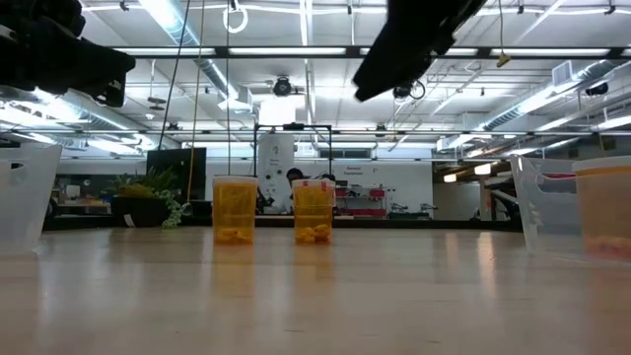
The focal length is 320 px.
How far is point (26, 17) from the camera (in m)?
0.319
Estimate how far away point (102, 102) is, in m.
0.401
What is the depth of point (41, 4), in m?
0.333
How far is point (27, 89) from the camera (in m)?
0.369
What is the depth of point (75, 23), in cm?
38.0
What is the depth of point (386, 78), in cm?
33.9
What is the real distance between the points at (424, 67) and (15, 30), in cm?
42.9
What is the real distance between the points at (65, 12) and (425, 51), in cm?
38.9
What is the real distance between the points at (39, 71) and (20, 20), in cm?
6.5
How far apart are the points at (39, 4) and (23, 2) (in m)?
0.013
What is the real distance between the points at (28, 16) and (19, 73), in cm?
6.0
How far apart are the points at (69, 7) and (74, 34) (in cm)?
3.4
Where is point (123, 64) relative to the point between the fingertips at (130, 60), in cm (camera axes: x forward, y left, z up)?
-0.6, 0.3, -0.6
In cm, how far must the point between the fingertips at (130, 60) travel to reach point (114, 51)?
1.5
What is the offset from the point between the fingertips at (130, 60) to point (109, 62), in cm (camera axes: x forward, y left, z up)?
-1.1, 1.5, -0.6
